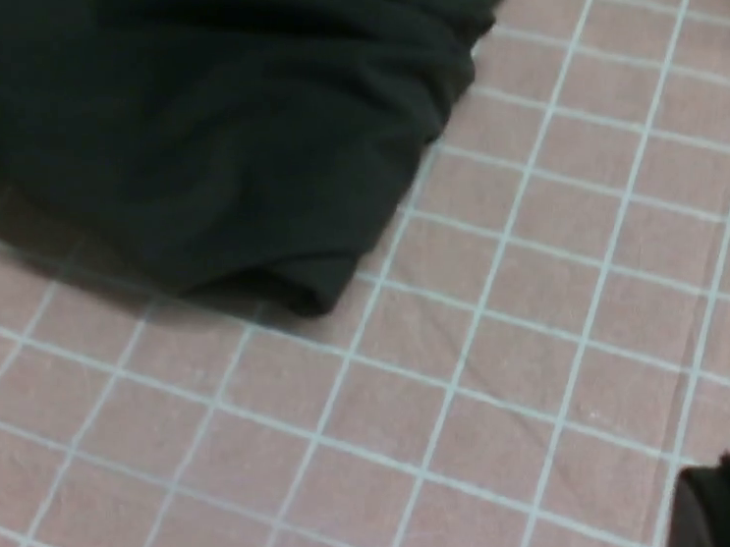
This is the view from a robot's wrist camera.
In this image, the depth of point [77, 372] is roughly 40 cm.
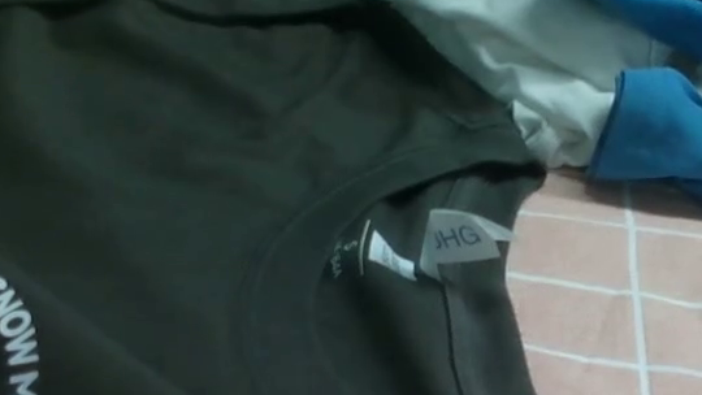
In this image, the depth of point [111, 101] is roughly 49 cm.
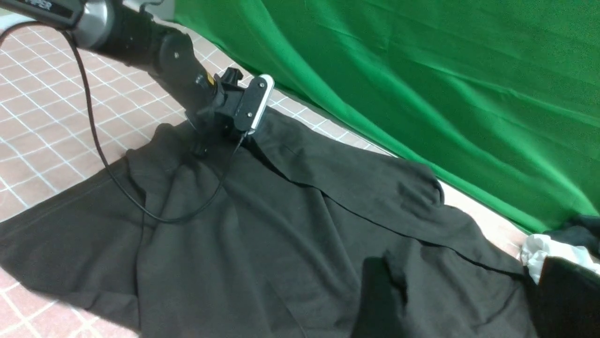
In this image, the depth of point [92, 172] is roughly 61 cm.
